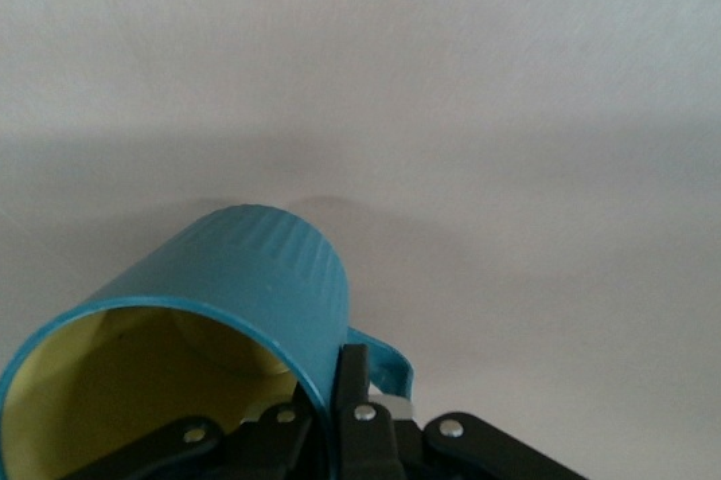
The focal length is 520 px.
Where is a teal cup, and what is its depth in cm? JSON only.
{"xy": [229, 317], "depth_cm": 11.3}
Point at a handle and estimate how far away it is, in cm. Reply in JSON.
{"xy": [390, 371], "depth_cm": 18.3}
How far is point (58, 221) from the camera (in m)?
0.256
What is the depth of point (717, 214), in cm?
24.6
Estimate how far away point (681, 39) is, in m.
0.230
